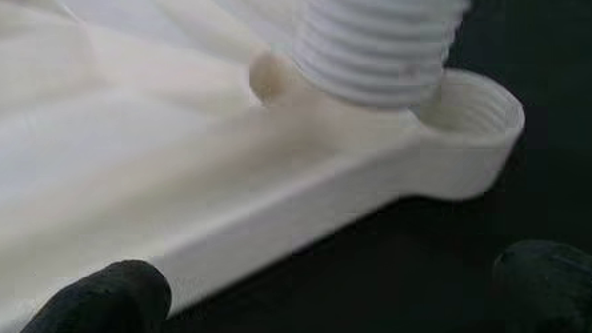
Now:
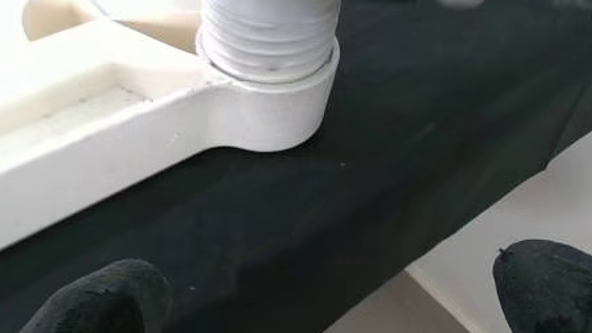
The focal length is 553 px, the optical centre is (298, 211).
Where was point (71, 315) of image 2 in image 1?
on the gripper
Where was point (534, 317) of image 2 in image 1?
on the gripper
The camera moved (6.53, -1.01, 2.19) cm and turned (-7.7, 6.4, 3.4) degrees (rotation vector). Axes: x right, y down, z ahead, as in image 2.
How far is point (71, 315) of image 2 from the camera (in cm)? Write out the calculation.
Match in image 1: it moves with the camera, so can't triangulate
Estimated depth ≈ 7.5 cm
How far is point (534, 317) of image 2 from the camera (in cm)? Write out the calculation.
Match in image 1: it moves with the camera, so can't triangulate
Estimated depth ≈ 8.6 cm
